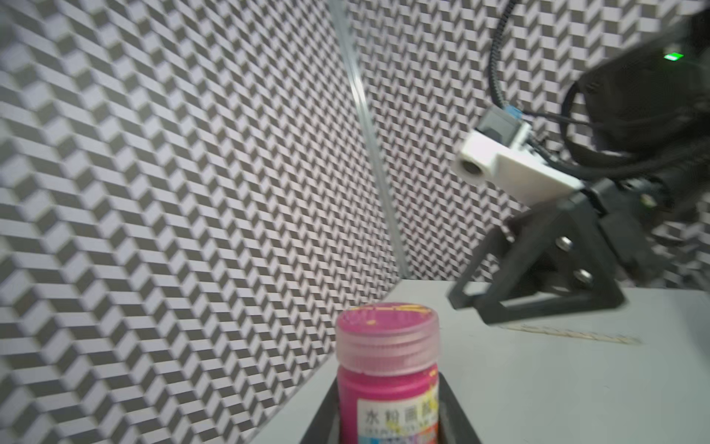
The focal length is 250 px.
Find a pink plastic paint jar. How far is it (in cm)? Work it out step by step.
Location: (385, 335)
Opposite edges: (337, 373), (437, 373)
Apparent size = 437 - 337 = 100 px
Actual size ~ 3.0 cm
Distance = focal length * actual size / apparent size = 250 * 3.0 / 100 = 7.5 cm
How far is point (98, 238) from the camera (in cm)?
33.8
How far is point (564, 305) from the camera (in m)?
0.149
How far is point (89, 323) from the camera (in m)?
0.329
